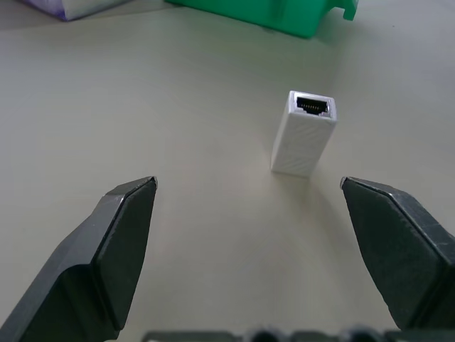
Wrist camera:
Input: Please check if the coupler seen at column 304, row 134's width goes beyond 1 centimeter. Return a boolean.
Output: true
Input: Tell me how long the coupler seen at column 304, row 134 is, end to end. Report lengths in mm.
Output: 39 millimeters
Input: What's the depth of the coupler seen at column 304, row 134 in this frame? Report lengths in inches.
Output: 4.8 inches
